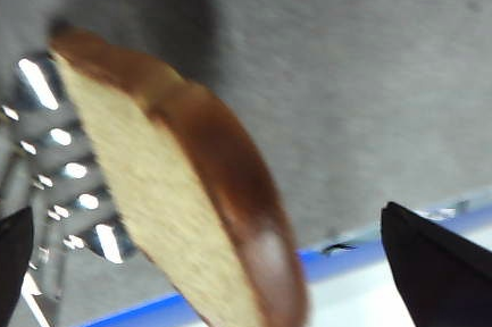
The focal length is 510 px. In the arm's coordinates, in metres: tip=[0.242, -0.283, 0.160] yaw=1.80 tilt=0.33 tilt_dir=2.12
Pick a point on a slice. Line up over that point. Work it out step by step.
Slice: pixel (180, 198)
Spot straight below the gripper: (185, 200)
Offset right in the picture: about 0.001 m
Offset up in the picture: about -0.004 m
Picture right, in the arm's axes = (cos(yaw), sin(yaw)) = (cos(1.80), sin(1.80)) = (-0.227, 0.974)
Picture up, in the arm's axes = (-sin(yaw), cos(yaw)) = (-0.974, -0.227)
Move = offset right * picture right + offset up * picture up = 0.001 * (-0.227, 0.974) + (-0.004) * (-0.974, -0.227) = (0.004, 0.002) m
New position = tip + move = (0.242, -0.283) + (0.004, 0.002) = (0.246, -0.281) m
Length of the move = sqrt(0.004^2 + 0.002^2) = 0.004 m
Lined up before moving (within 0.02 m)? 0.004 < 0.02, so yes
